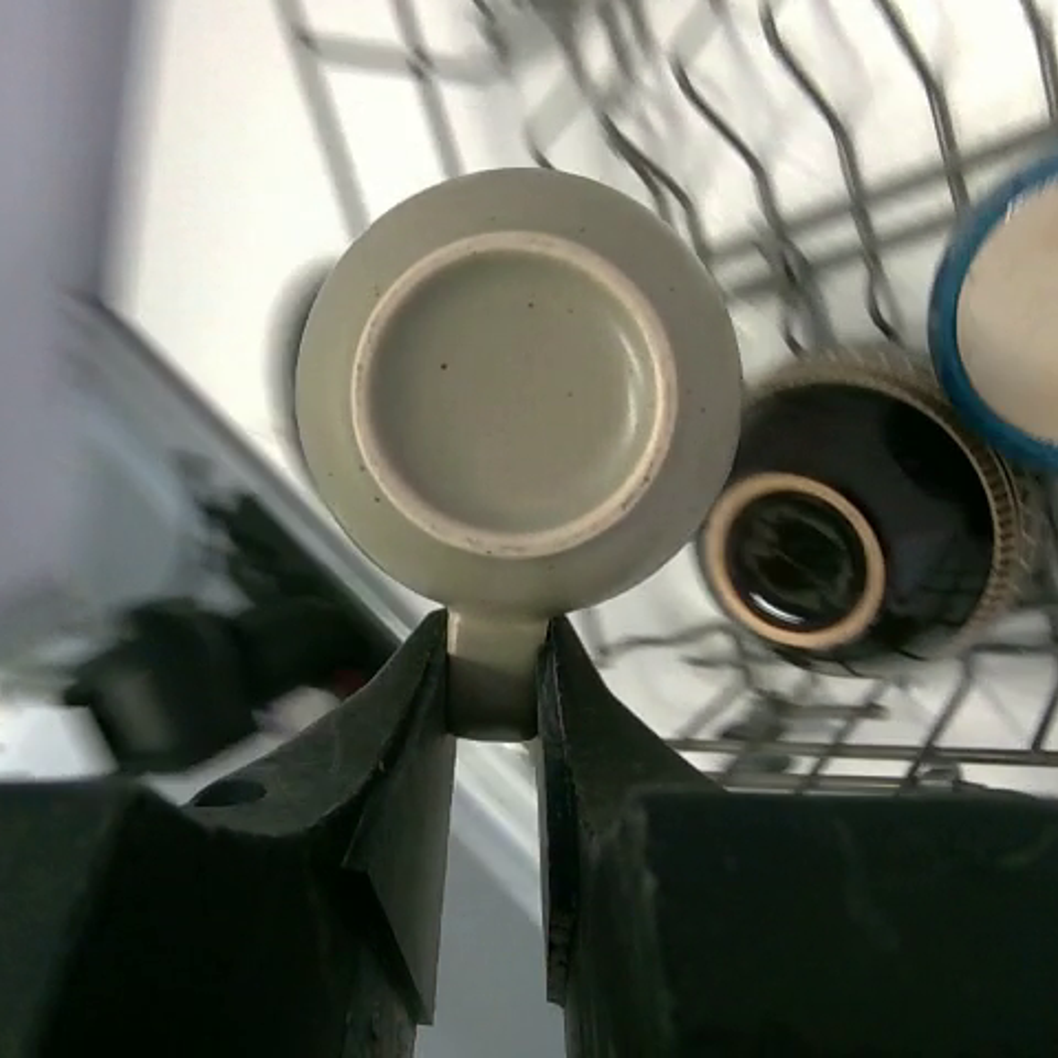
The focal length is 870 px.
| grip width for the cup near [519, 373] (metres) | 0.058 |
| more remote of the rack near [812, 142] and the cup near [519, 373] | rack |
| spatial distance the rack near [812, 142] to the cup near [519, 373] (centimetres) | 22.2 |
